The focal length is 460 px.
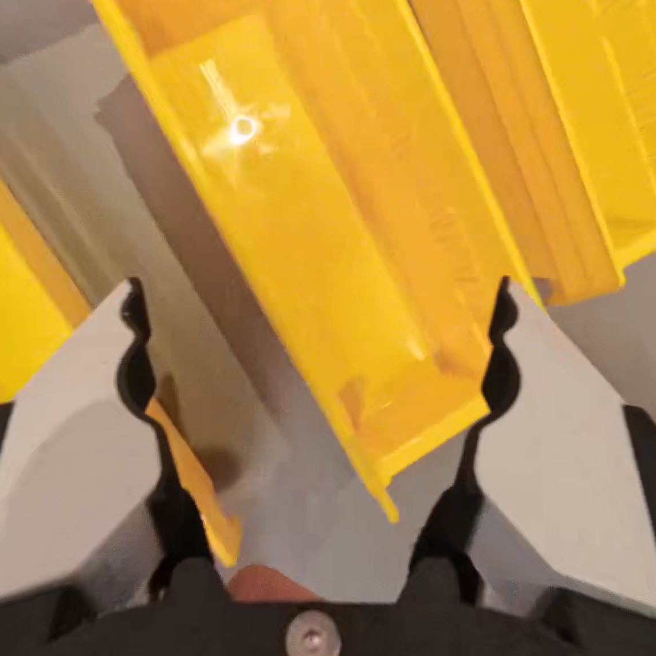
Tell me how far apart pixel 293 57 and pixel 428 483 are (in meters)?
0.298

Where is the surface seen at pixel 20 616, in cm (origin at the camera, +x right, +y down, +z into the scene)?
(-3.7, 3.5, 5.5)

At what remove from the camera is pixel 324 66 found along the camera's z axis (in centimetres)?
24.6

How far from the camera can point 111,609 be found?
6.5 cm

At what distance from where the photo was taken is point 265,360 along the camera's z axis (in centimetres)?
30.7

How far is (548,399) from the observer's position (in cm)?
8.9

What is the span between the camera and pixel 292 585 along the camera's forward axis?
0.296 meters

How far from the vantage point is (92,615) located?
6.3 centimetres

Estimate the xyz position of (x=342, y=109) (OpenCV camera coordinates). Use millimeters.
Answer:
(8, -121, 252)

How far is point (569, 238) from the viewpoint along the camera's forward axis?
0.268 metres

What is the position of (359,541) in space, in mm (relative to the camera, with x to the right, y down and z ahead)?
(23, 155, 334)

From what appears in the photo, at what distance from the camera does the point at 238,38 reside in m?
0.269

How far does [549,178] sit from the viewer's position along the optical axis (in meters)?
0.260
